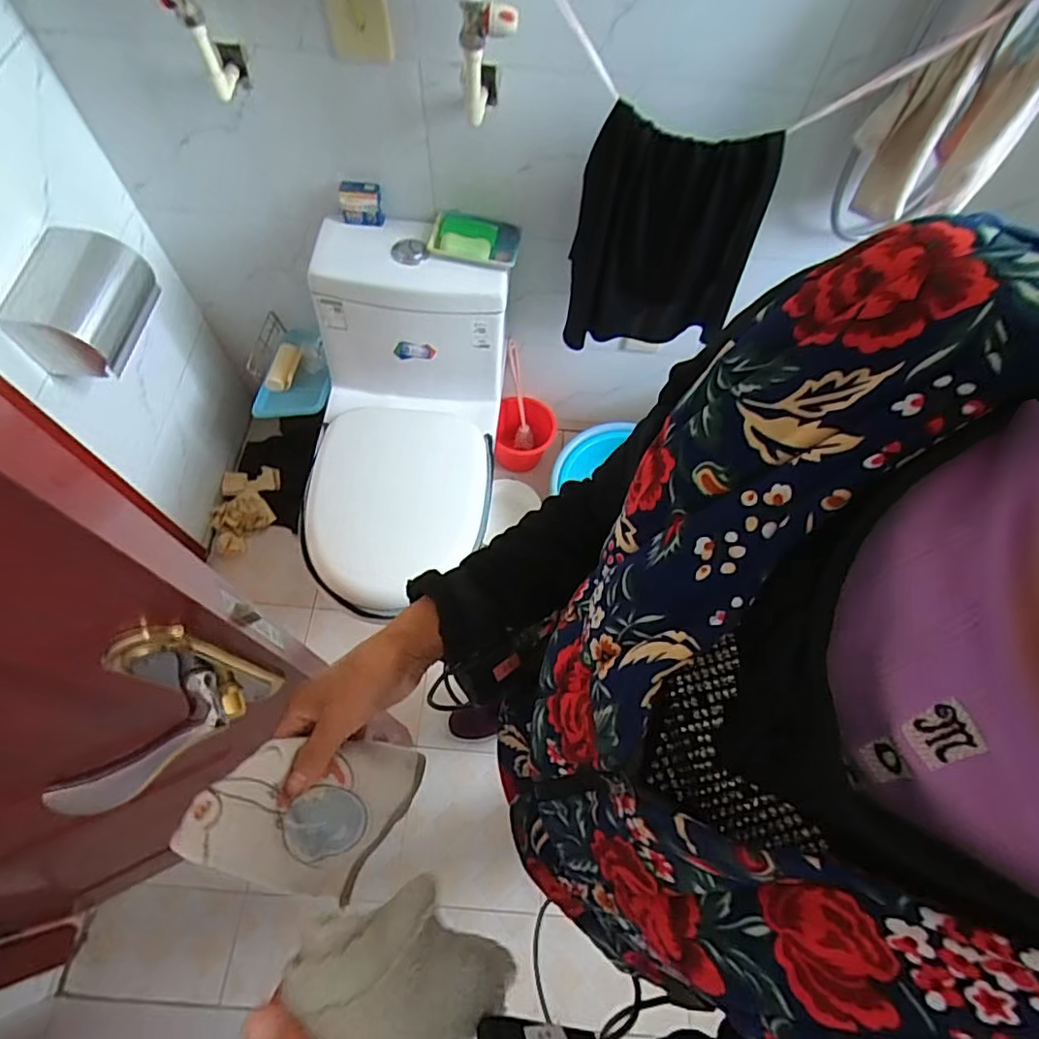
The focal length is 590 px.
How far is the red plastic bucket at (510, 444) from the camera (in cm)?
154.1
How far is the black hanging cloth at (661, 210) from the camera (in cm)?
100.9
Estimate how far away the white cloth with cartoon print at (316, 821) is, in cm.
40.7
